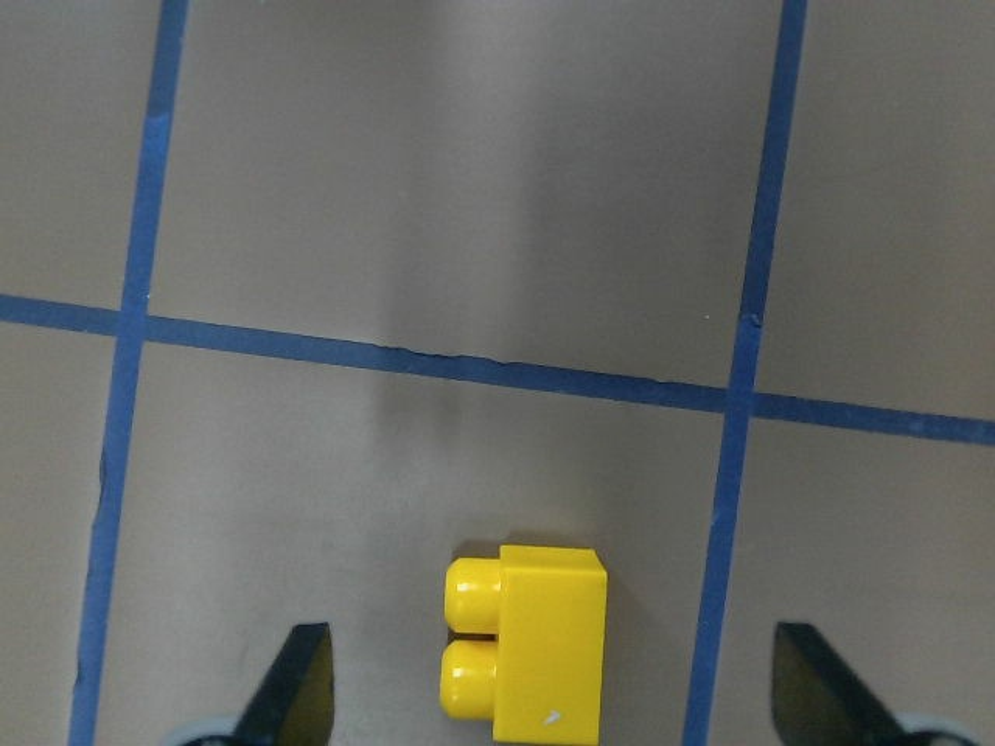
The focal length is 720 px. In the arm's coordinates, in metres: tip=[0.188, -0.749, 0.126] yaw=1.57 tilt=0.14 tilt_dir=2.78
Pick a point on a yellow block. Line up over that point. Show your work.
Yellow block: pixel (534, 676)
Spot straight below the gripper: (521, 526)
Gap right in the picture ≈ 0.001 m
Gap up in the picture ≈ -0.047 m
Picture right, in the arm's axes = (cos(yaw), sin(yaw)) = (cos(1.57), sin(1.57)) = (0.001, 1.000)
Picture up, in the arm's axes = (-sin(yaw), cos(yaw)) = (-1.000, 0.001)
Move = gap right × picture right + gap up × picture up = 0.001 × (0.001, 1.000) + (-0.047) × (-1.000, 0.001) = (0.047, 0.001) m
New position = tip + move = (0.188, -0.749) + (0.047, 0.001) = (0.235, -0.748) m
Length of the move = √(0.047² + 0.001²) = 0.047 m
Lined up already (within 0.02 m)? 0.047 ≥ 0.02, so no
